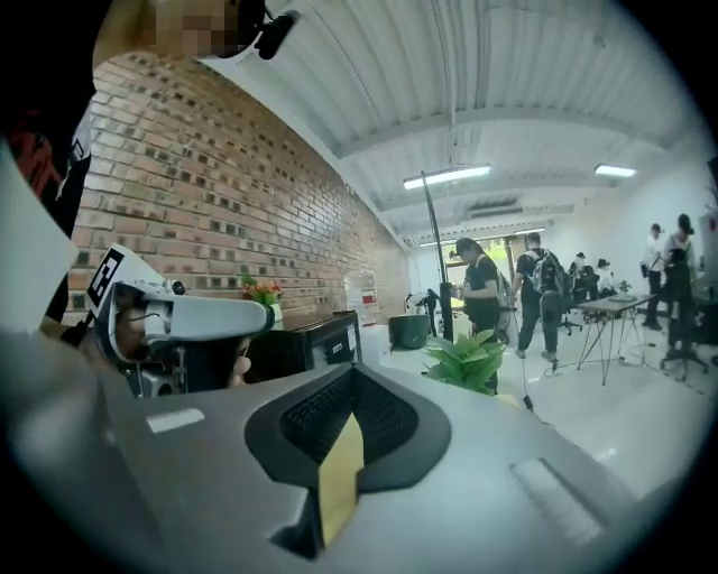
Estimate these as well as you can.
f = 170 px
Please tell me the depth of the plant at pixel (x=466, y=362) as seen from the camera.
Depth: 0.24 m.

Please tell me the depth of the spot at (x=215, y=204) as seen from the camera.
Depth: 0.58 m.

Please tell me the depth of the spot at (x=259, y=349) as seen from the camera.
Depth: 0.55 m.

Please tell me the depth of the spot at (x=399, y=183) as seen from the camera.
Depth: 2.68 m.

Please tell me the depth of the spot at (x=316, y=262) as seen from the camera.
Depth: 1.24 m.

Please tell me the depth of the spot at (x=341, y=155) as seen from the camera.
Depth: 1.77 m.

What's the range from the camera to the spot at (x=353, y=281)?
Its depth is about 1.26 m.

Where along the depth axis is the spot at (x=334, y=145), counting from the camera?
I'd say 1.75 m.

